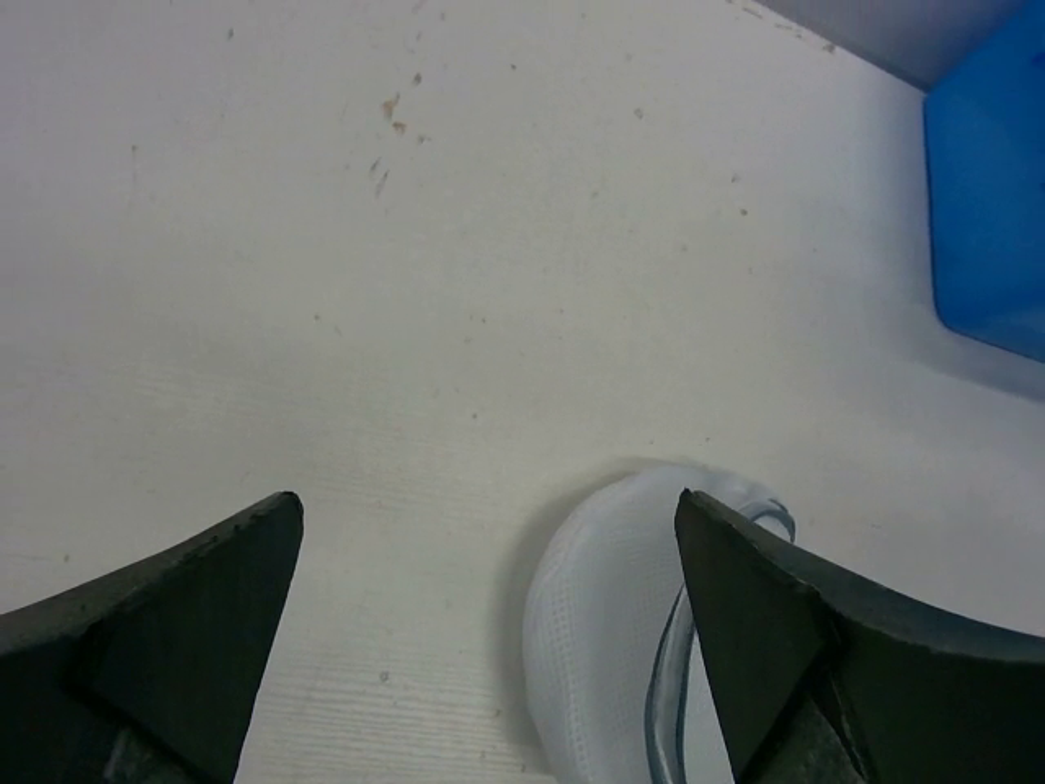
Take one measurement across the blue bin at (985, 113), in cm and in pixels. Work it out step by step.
True size ~ 24.9 cm
Edge pixels: (984, 46), (984, 340)
Size in the image = 340 - 46 = 294 px
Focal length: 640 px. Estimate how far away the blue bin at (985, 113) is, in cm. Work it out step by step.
Depth = focal length * true size / size in the image = 640 * 24.9 / 294 = 54.2 cm
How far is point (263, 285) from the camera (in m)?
0.337
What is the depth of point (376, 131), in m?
0.381
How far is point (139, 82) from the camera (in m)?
0.335
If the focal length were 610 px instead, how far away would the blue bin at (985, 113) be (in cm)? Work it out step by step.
Depth = focal length * true size / size in the image = 610 * 24.9 / 294 = 51.7 cm
